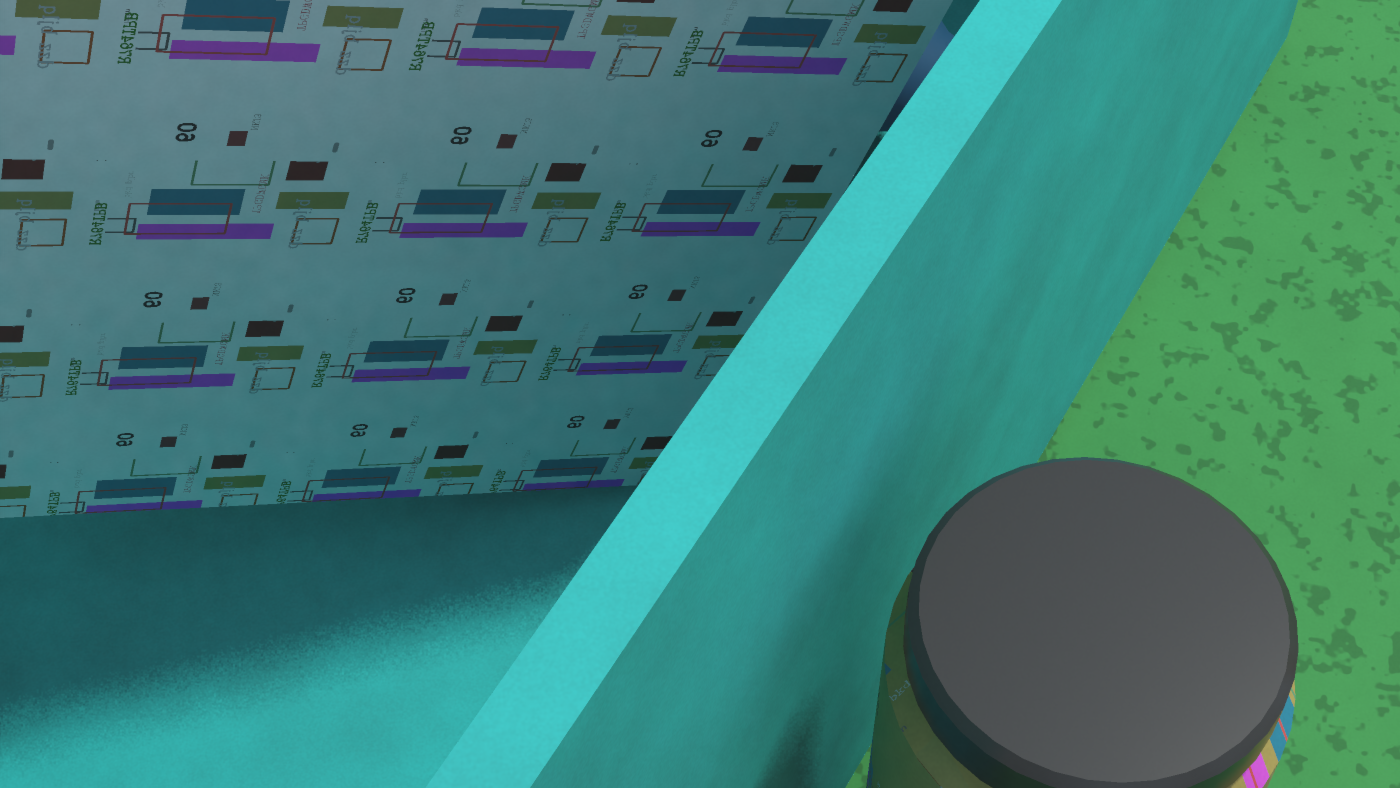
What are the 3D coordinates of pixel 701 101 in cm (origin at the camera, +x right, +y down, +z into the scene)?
(0.0, -6.1, 47.8)

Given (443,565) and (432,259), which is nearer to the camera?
(432,259)

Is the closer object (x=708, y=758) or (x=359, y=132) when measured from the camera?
(x=708, y=758)

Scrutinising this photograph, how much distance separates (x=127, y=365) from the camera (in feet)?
1.67

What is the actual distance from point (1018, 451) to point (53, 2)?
28.2 cm

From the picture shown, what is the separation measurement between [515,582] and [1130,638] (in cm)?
22.1

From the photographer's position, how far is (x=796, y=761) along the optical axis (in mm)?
498

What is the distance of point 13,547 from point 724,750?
0.26 meters

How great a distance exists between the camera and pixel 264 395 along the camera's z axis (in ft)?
1.75

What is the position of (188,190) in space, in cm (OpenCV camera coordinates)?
(-10.4, -4.1, 46.2)

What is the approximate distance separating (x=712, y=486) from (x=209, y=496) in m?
0.24

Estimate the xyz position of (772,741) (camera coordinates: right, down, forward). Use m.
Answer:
(0.015, 0.071, 0.467)

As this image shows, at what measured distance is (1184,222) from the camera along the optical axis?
67.6cm

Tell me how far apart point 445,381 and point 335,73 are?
119mm

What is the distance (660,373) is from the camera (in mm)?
566

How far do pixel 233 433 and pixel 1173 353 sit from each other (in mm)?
269

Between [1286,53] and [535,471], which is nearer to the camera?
[535,471]

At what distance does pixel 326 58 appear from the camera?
17.25 inches

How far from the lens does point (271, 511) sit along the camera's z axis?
2.011 feet

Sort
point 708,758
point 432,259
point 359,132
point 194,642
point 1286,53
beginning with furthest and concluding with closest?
point 1286,53, point 194,642, point 432,259, point 359,132, point 708,758

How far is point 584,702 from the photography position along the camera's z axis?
337 mm

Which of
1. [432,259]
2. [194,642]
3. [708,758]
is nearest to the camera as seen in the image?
[708,758]

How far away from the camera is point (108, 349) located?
50.1 cm
